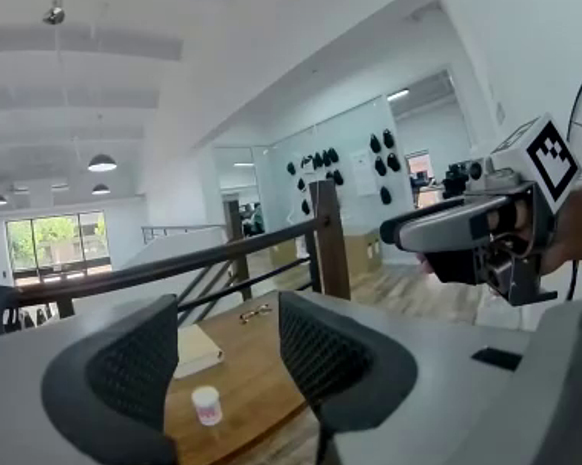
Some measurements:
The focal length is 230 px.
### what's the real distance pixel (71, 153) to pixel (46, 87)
approx. 2.24 meters

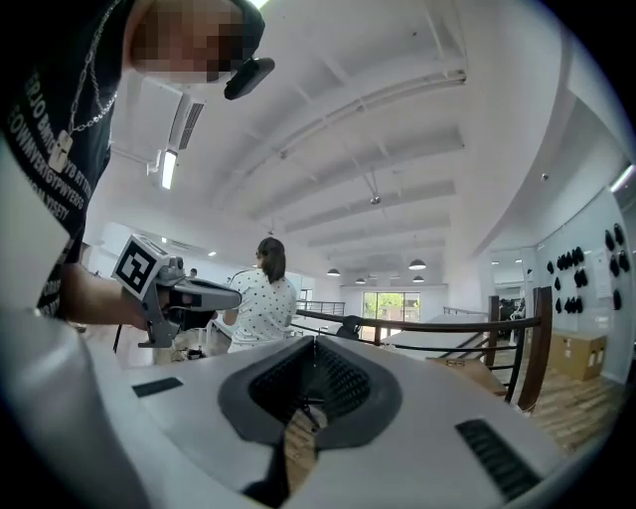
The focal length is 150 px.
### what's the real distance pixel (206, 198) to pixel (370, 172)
approx. 4.30 meters

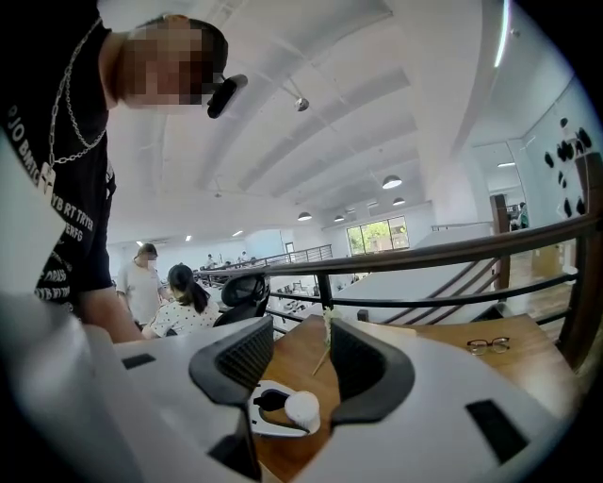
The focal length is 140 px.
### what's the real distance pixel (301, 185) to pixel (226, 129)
approx. 3.31 meters

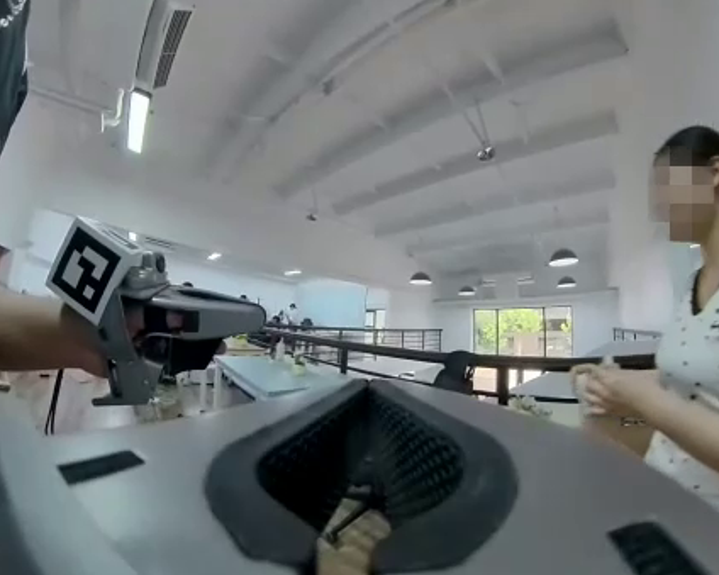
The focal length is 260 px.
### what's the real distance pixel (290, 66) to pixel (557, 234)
approx. 6.29 meters

